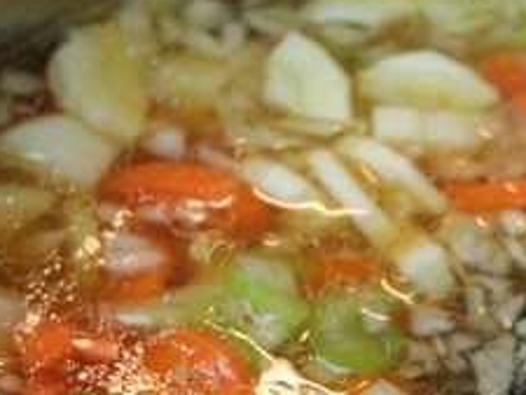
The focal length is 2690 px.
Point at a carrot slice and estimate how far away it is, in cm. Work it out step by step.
Position in the image: (188, 197)
Endpoints: (101, 181), (270, 216)
Size in the image = √((270 - 101)² + (216 - 181)²) = 173 px
Real size ≈ 3.3 cm
Distance = focal length · real size / size in the image = 2690 · 3.3 / 173 = 51.3 cm
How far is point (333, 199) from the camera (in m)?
0.526
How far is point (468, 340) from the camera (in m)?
0.499
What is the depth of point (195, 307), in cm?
49.8
